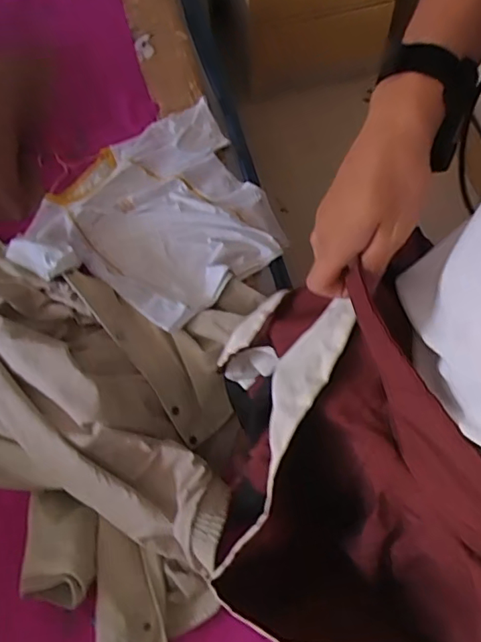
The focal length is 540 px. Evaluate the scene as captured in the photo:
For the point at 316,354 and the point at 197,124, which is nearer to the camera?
the point at 316,354

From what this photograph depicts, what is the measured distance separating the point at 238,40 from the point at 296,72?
0.345 m

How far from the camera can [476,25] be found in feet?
1.310

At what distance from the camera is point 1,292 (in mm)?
1001

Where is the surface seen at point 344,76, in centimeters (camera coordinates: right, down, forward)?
(39.9, -93.8, 205.3)

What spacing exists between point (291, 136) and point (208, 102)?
1.115 meters

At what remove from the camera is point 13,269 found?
106.7cm

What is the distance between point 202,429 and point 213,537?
0.204m

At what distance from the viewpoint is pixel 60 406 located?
34.07 inches

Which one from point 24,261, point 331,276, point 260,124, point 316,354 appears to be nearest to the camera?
point 331,276

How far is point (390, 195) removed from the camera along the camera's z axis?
0.380 metres

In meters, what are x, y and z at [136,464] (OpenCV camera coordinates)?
(-0.166, 0.229, 0.858)

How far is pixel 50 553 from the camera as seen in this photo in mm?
824

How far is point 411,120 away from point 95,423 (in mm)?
658

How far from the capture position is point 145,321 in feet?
3.238

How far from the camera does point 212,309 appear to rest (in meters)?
0.992

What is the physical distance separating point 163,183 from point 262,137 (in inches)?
46.89

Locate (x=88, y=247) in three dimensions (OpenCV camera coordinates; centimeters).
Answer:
(-30.2, -14.6, 107.5)

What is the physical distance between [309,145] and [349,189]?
2.088 metres

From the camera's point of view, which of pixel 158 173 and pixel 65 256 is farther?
pixel 158 173

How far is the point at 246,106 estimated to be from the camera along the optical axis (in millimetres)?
2022

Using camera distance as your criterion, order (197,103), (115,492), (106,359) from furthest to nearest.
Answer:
(197,103)
(106,359)
(115,492)

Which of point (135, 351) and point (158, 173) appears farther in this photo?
point (158, 173)
